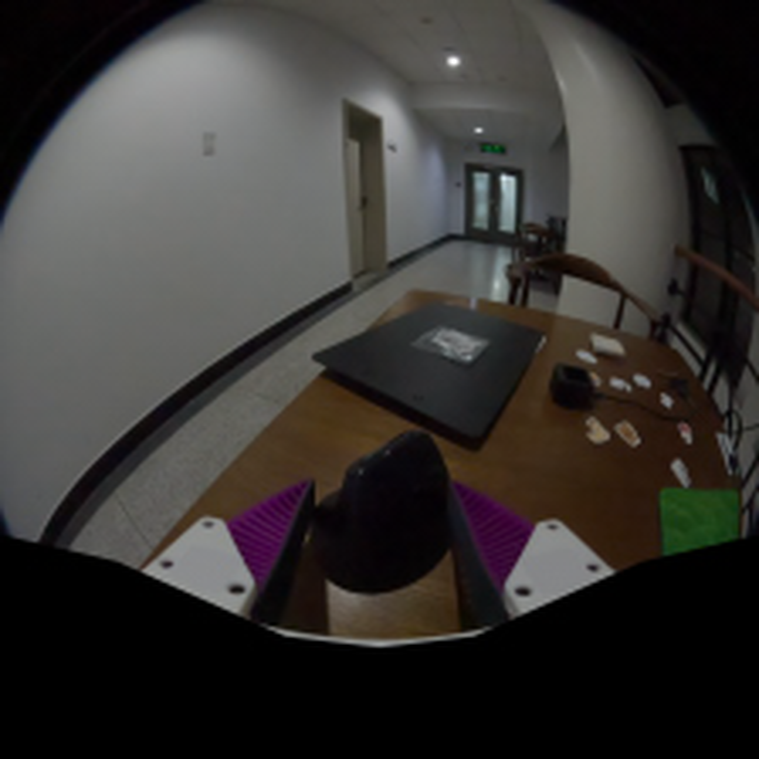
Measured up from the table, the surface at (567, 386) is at 3 cm.
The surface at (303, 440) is 0 cm above the table.
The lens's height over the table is 20 cm.
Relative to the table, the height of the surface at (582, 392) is 2 cm.
